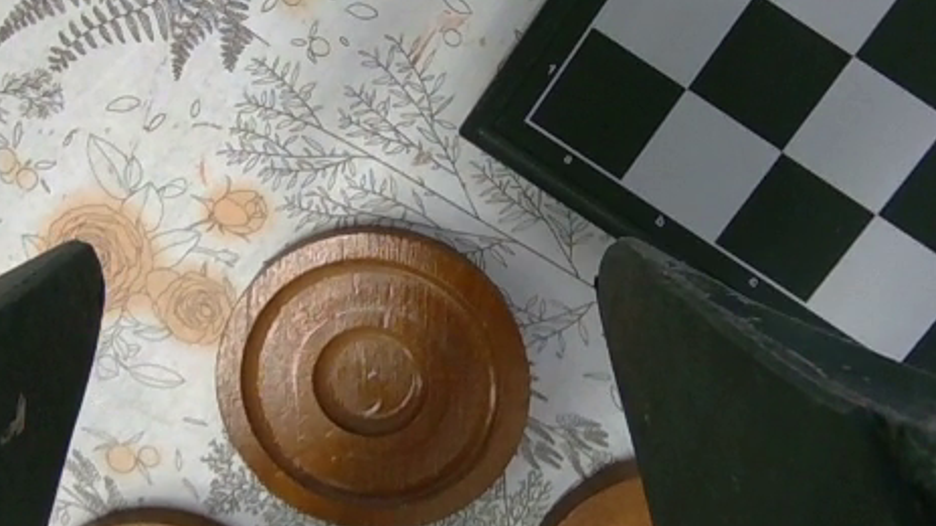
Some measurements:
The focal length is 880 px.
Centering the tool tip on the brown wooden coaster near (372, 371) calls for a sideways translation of 0.7 cm right.
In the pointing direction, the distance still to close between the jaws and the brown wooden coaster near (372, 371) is 5.6 cm.
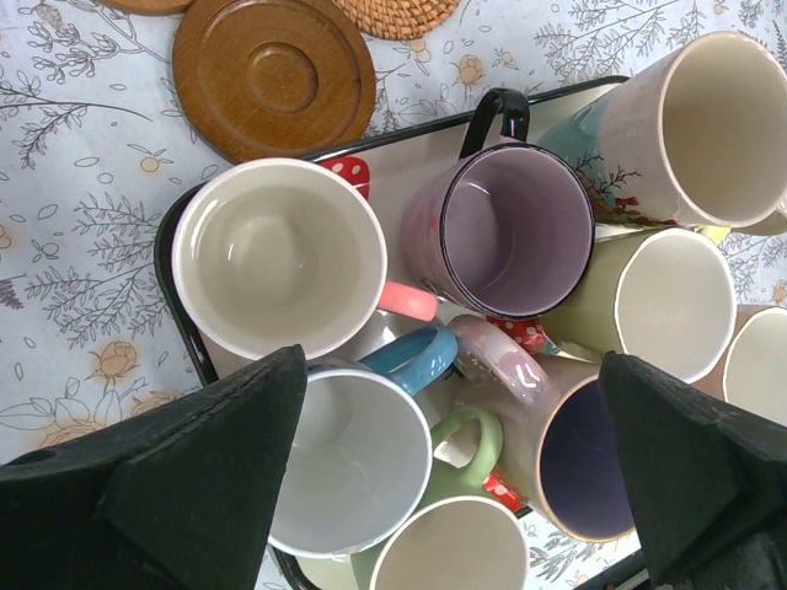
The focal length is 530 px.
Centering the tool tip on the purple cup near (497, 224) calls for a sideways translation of 2.5 cm right.
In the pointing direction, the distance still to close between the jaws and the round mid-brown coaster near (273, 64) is 21.4 cm.
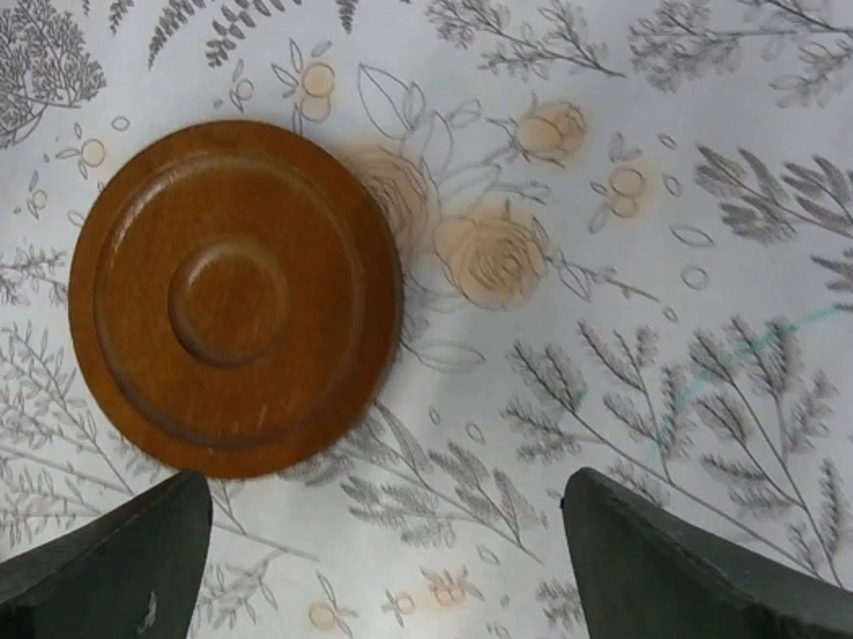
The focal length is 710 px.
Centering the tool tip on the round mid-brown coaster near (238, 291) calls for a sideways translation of 4.6 cm left.
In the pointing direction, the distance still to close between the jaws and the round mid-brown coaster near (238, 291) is 8.3 cm.
